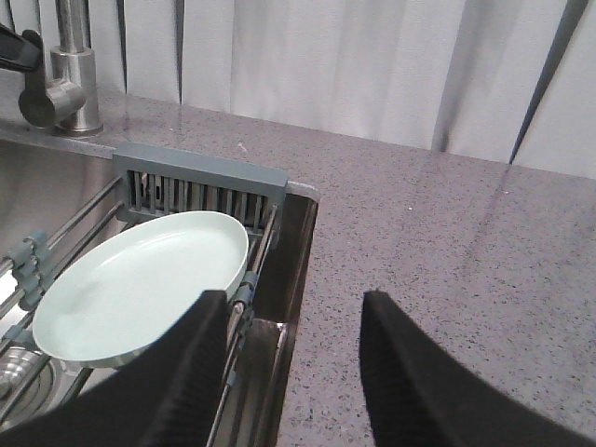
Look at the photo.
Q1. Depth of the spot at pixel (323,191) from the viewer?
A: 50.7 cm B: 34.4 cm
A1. A

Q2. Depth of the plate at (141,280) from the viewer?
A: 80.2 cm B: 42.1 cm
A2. B

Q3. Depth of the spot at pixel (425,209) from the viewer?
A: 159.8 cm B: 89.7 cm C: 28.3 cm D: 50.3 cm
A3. D

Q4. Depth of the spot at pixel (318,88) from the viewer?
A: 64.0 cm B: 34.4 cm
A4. A

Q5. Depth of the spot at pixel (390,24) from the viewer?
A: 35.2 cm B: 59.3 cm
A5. B

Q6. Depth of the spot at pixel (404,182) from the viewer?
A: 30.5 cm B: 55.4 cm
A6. B

